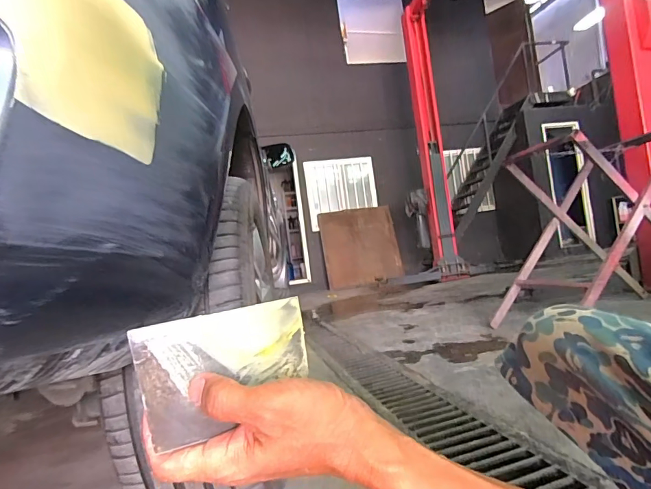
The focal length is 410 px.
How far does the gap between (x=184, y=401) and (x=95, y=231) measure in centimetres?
17.0

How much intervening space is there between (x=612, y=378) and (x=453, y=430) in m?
0.863

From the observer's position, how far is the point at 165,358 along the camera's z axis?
289 mm

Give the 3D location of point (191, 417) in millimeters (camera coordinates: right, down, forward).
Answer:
(-88, 113, 272)

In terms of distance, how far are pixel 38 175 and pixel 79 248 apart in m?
0.067

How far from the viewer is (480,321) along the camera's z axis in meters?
2.572

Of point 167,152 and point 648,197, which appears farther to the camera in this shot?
point 648,197

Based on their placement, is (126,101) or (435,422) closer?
(126,101)

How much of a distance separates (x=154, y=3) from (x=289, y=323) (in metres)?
0.395

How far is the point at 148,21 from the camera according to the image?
0.434m

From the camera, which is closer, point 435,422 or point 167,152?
point 167,152

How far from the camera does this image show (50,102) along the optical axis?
299 millimetres

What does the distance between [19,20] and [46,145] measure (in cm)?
8.0

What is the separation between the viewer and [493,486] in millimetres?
241

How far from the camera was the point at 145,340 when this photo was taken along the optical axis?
0.295m

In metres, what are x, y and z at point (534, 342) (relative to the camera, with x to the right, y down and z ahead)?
(0.248, 0.116, 0.480)

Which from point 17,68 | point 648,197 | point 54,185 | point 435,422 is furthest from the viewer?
point 648,197

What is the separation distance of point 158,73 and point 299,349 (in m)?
0.327

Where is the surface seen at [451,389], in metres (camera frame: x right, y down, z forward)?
(0.464, 0.535, 1.501)

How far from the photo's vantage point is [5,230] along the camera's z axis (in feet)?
0.913

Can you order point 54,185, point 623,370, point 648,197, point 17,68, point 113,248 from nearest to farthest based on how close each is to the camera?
point 17,68 → point 54,185 → point 113,248 → point 623,370 → point 648,197

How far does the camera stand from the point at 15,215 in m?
0.283

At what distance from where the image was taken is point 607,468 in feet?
1.444
